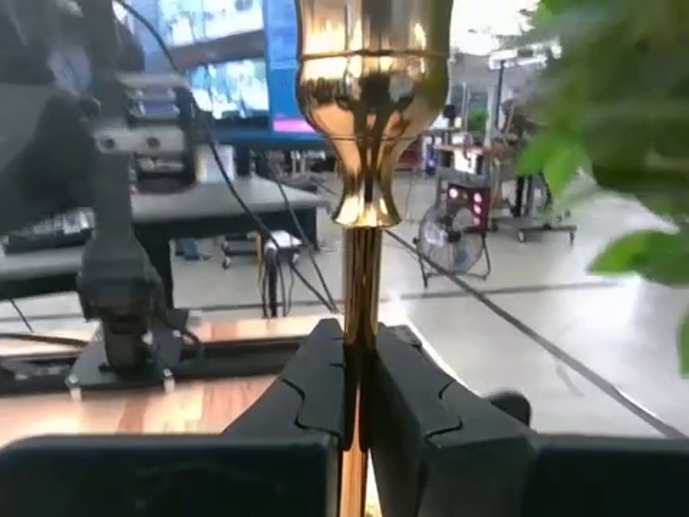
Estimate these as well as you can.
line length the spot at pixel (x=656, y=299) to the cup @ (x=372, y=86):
374.4 cm
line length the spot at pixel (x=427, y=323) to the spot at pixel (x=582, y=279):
147.4 cm
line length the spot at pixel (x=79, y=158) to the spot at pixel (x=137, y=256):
32.5 cm
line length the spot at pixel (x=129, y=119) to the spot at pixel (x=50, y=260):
73.1 cm
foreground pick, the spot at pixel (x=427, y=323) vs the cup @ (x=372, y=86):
The cup @ (x=372, y=86)
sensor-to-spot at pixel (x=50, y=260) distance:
80.1 cm
